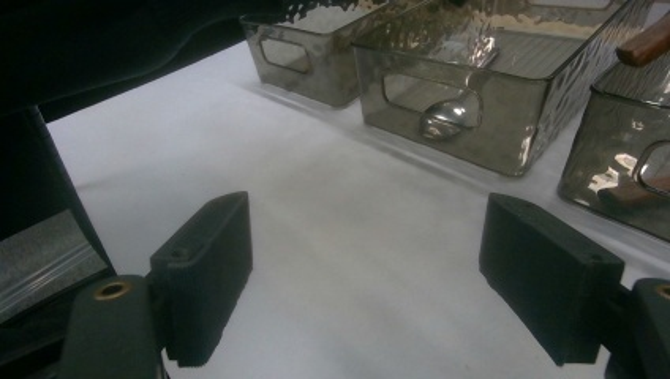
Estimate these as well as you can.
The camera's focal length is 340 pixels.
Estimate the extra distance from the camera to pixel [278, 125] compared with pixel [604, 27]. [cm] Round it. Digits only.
12
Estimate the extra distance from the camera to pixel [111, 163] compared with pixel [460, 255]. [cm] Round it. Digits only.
14
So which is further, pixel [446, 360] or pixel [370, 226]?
pixel [370, 226]
